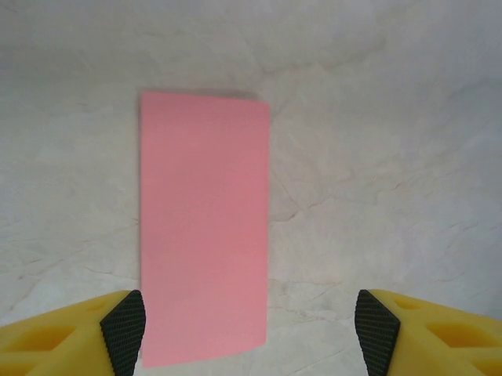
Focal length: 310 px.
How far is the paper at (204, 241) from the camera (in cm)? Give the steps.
True size ≈ 20.3 cm
Edges: (204, 95), (204, 359)
Size in the image = 359 - 95 = 264 px
Distance = focal length × true size / size in the image = 310 × 20.3 / 264 = 23.8 cm
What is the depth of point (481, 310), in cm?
41.4
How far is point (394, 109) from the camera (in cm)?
32.4
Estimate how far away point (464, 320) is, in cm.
7.0
